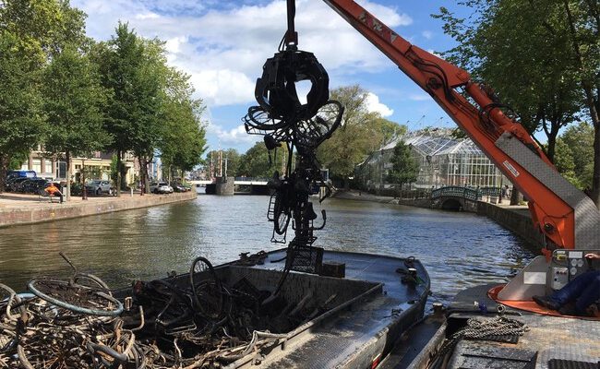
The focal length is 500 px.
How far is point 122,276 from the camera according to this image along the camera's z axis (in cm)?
1454

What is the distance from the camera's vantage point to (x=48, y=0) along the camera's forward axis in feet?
114

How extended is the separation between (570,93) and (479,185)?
38706mm

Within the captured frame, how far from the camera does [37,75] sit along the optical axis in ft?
102

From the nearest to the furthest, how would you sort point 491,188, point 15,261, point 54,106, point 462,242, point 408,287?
point 408,287 < point 15,261 < point 462,242 < point 54,106 < point 491,188

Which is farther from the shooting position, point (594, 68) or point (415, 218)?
point (415, 218)

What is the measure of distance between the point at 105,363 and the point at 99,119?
3470 cm

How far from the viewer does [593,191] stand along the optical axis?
2145 centimetres

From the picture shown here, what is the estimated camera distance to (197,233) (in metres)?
25.7

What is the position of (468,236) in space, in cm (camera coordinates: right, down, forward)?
(989, 306, 2955)

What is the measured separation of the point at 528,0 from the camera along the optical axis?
20.2 metres

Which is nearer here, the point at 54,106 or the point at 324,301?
the point at 324,301

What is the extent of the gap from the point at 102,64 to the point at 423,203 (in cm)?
3881

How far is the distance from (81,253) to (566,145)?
6545 cm

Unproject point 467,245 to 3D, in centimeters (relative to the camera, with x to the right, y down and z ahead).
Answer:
(839, 307, 2520)

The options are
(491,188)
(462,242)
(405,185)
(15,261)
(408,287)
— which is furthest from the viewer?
(405,185)

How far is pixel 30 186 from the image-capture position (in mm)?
44625

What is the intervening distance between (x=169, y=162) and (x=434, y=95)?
56872 mm

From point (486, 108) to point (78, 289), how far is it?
6.51 m

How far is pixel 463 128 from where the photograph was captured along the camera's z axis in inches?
335

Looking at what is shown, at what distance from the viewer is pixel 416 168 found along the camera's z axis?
72.8 m

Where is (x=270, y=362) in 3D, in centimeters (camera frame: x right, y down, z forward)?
(-30, 181, 513)

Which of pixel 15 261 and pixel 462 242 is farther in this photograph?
pixel 462 242
